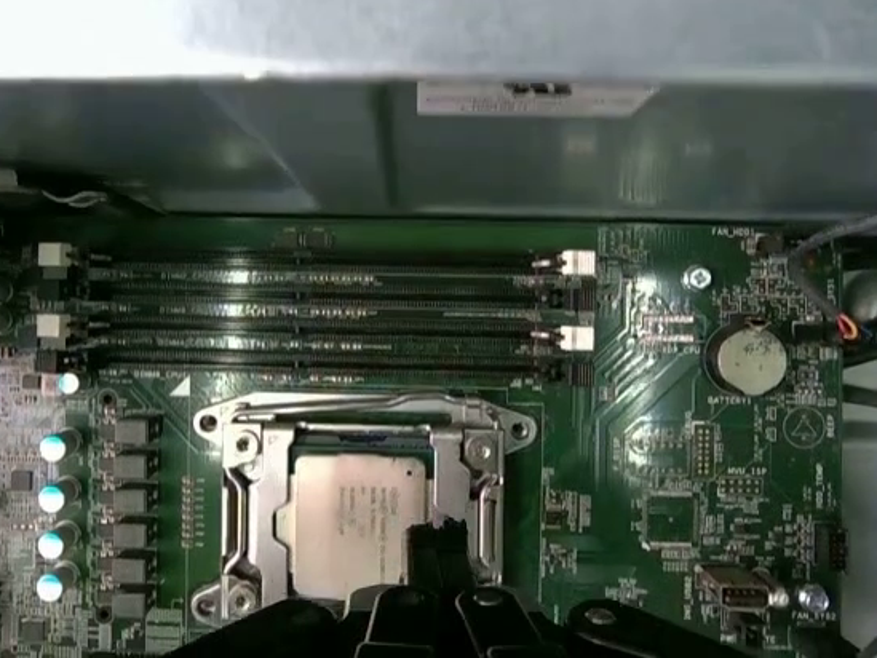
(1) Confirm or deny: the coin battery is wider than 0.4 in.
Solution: Yep
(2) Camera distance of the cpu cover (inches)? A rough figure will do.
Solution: 7 in
